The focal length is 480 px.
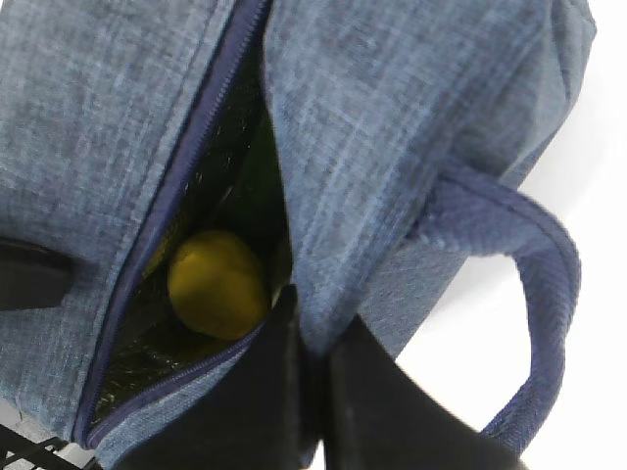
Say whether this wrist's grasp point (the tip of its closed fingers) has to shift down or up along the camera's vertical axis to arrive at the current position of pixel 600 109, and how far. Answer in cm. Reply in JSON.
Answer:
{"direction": "up", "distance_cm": 8.1}

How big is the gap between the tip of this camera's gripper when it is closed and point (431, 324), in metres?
0.190

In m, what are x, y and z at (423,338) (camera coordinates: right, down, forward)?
(0.066, 0.074, 0.295)

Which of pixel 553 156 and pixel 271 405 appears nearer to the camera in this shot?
pixel 271 405

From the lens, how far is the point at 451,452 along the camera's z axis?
0.058 meters

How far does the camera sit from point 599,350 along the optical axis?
262 mm

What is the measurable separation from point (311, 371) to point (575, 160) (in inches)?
8.79

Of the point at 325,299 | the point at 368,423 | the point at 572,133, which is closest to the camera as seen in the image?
the point at 368,423

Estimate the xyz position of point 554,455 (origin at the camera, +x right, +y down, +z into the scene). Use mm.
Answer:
(136, 136, 275)

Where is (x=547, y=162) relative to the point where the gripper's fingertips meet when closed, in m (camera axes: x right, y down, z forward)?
(0.127, -0.055, 0.142)

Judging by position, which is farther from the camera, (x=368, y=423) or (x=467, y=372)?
(x=467, y=372)

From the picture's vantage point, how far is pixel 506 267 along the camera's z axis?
0.273 meters

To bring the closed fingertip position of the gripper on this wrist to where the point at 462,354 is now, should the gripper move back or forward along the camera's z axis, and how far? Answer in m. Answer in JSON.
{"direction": "forward", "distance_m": 0.166}

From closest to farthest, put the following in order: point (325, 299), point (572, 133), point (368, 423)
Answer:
point (368, 423) → point (325, 299) → point (572, 133)

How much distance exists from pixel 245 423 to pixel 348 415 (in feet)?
0.047

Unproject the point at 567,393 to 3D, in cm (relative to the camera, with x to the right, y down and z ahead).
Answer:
(13.9, 9.7, 26.8)

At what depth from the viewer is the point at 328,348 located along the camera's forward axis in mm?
90

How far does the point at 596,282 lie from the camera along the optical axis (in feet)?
0.850

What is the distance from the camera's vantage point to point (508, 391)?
0.916 feet

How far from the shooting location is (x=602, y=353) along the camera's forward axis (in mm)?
262

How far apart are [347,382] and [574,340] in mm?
236

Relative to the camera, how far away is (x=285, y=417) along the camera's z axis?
0.068m

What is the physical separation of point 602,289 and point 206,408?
9.97 inches

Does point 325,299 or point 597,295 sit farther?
point 597,295

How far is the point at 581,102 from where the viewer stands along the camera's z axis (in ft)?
0.835

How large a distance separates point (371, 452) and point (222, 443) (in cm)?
1.9
